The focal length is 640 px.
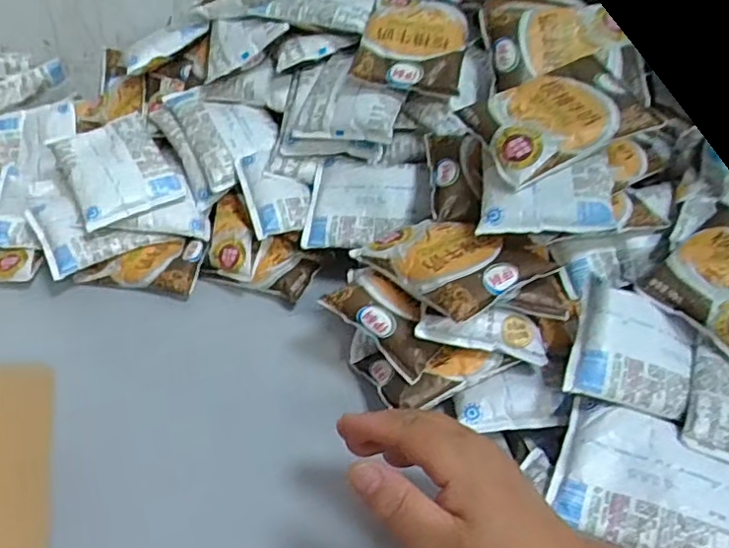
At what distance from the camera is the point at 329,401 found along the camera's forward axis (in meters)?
0.50

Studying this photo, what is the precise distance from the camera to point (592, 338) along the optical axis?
43.3 centimetres

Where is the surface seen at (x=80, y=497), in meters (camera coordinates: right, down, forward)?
(-0.202, 0.159, 0.453)

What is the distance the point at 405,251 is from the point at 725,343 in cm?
22.9

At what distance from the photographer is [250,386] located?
0.54 m

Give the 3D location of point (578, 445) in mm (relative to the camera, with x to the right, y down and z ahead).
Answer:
(140, 112, 416)

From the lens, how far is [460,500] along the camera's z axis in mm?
323

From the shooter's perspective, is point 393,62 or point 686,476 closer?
point 686,476

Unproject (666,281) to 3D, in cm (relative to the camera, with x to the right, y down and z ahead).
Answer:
(22.3, 0.5, 46.9)

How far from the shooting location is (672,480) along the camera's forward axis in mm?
390

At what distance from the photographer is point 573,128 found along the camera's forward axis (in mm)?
473

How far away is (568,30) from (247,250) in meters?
0.34

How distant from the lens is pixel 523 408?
449 mm

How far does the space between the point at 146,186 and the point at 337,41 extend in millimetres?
231

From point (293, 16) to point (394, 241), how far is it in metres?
0.27

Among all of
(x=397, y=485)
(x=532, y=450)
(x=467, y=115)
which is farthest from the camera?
(x=467, y=115)

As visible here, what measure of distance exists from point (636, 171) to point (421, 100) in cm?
19.4

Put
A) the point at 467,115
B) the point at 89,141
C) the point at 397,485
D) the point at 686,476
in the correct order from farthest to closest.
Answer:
the point at 89,141 → the point at 467,115 → the point at 686,476 → the point at 397,485

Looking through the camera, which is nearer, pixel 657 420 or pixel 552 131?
pixel 657 420

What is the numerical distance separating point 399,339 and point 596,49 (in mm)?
295

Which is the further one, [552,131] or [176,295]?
[176,295]

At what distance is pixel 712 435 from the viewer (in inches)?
16.03

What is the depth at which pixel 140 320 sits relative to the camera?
60.3 cm
